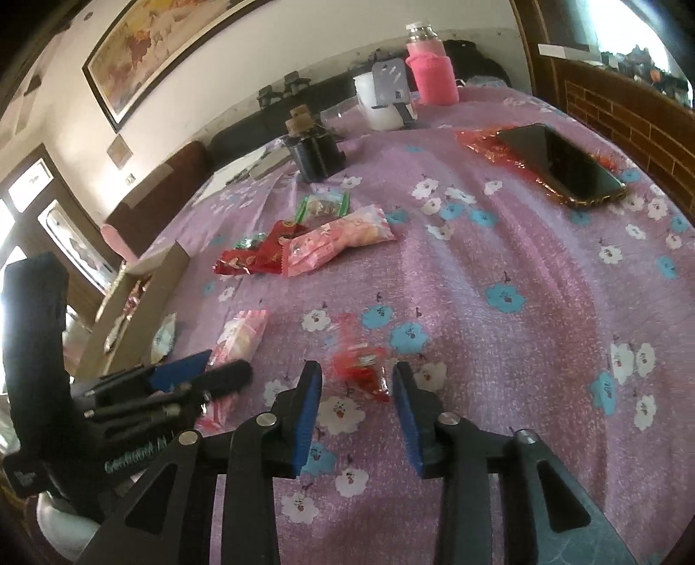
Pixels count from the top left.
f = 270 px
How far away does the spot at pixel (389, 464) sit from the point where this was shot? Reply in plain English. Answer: The spot at pixel (389, 464) lies at roughly 10.5cm from the camera.
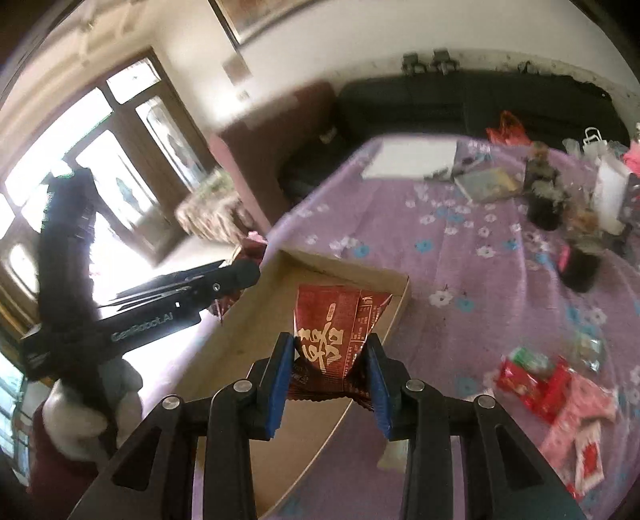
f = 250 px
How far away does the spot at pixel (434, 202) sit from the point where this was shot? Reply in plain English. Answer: The spot at pixel (434, 202) lies at roughly 36.7cm from the camera.
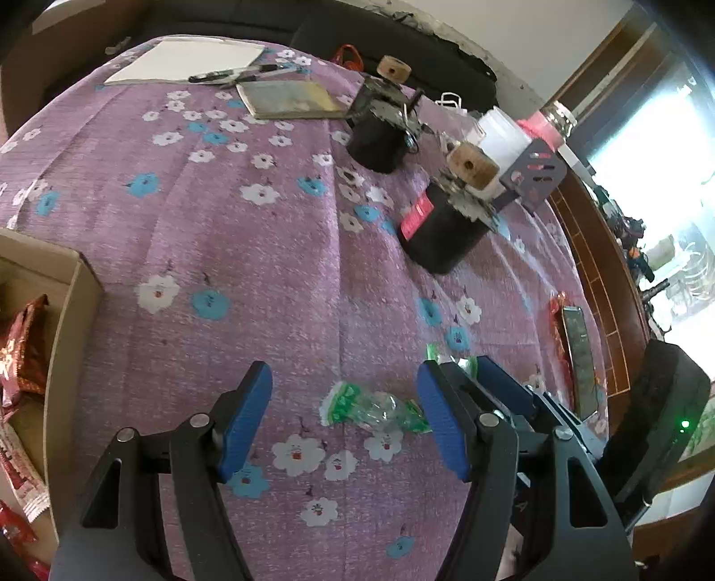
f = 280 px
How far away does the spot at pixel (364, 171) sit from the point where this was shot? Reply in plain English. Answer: The spot at pixel (364, 171) lies at roughly 23.4cm from the camera.
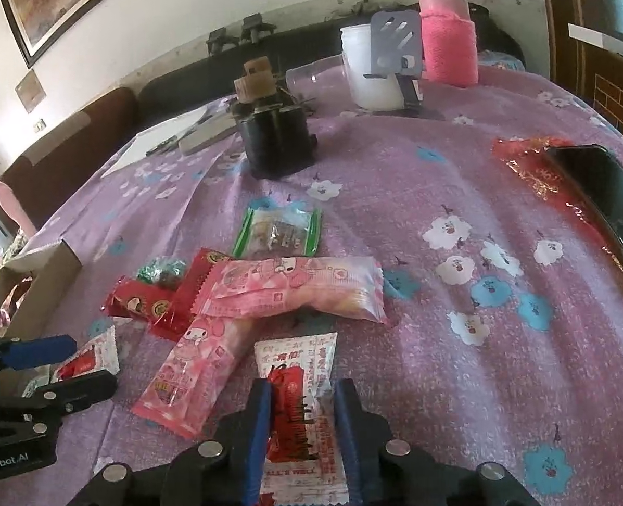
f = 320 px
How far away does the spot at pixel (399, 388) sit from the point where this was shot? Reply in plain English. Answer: The spot at pixel (399, 388) lies at roughly 11.7cm from the camera.
